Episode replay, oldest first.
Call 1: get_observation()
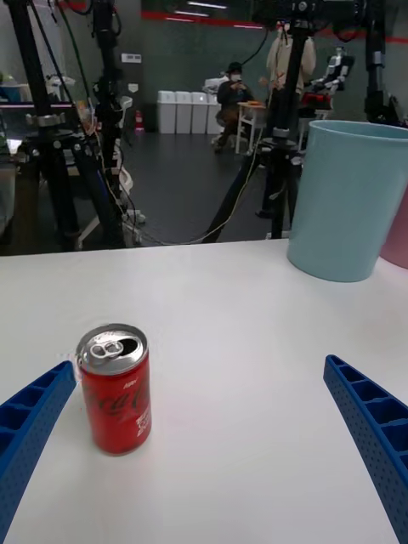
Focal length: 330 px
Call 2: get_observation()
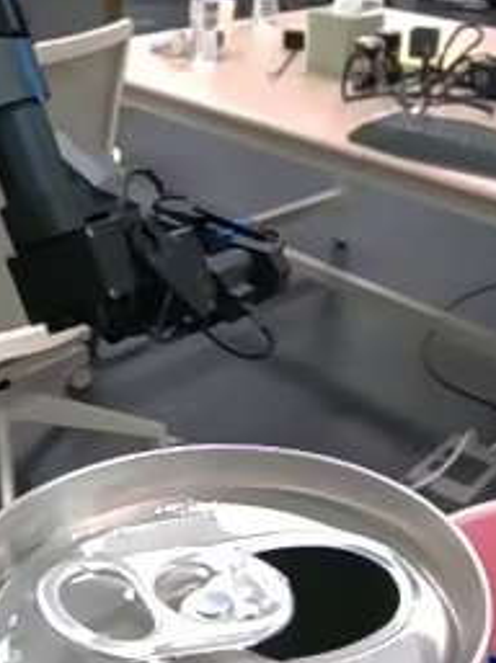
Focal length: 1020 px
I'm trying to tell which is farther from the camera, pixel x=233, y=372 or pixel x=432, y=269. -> pixel x=432, y=269
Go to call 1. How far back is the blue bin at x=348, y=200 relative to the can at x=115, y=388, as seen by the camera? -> ~0.235 m
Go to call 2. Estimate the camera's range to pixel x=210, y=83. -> ~2.102 m
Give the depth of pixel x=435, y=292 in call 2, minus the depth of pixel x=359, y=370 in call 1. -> 2.632 m
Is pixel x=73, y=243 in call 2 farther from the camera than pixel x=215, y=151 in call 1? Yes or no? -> no
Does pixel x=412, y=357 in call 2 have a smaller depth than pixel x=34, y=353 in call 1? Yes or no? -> no
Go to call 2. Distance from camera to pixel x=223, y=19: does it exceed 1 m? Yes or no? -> yes
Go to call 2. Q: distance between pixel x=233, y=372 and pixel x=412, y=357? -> ~0.473 m
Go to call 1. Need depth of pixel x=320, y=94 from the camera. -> ~4.721 m
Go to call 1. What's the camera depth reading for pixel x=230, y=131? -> ~5.326 m
